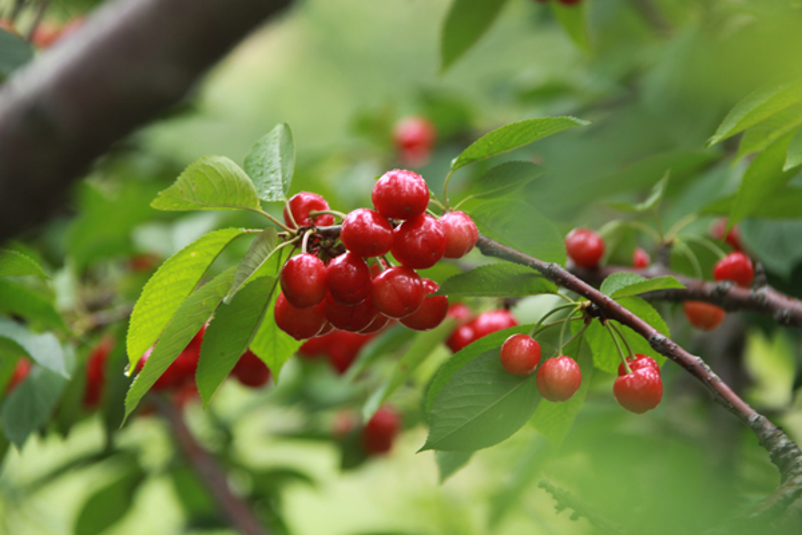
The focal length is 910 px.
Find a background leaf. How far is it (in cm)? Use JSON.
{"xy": [210, 187], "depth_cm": 31.9}
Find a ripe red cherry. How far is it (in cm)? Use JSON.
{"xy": [401, 194], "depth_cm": 32.0}
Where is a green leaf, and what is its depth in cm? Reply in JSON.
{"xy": [179, 333], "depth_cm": 30.6}
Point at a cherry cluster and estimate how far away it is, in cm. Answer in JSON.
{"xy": [349, 272], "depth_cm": 32.0}
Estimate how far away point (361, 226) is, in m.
0.317
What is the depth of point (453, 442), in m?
0.322
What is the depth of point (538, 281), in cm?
32.6
